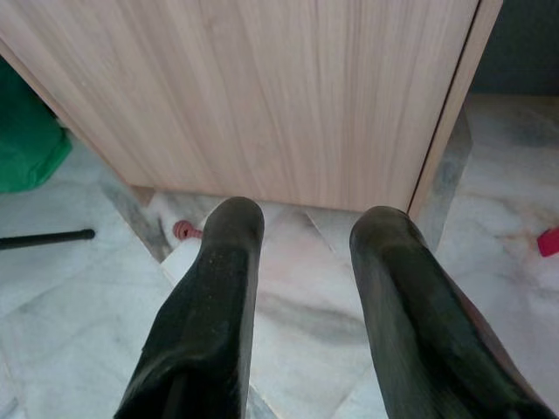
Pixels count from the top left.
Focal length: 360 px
* **farther from viewpoint the spot at pixel [357, 232] vs the spot at pixel [453, 98]:** The spot at pixel [453, 98]
* **the spot at pixel [251, 206]-to-spot at pixel [210, 12] depth gap:** 25 centimetres
* **the spot at pixel [303, 321] z distance from camera:** 63 centimetres
* **depth to the spot at pixel [418, 87]:** 37 centimetres
* **the spot at pixel [123, 19] z distance from camera:** 38 centimetres
* **Euclidean distance the spot at pixel [453, 98] to the spot at pixel [123, 19]:** 36 centimetres
* **the spot at pixel [303, 321] to the spot at pixel [210, 12] straight line:** 49 centimetres
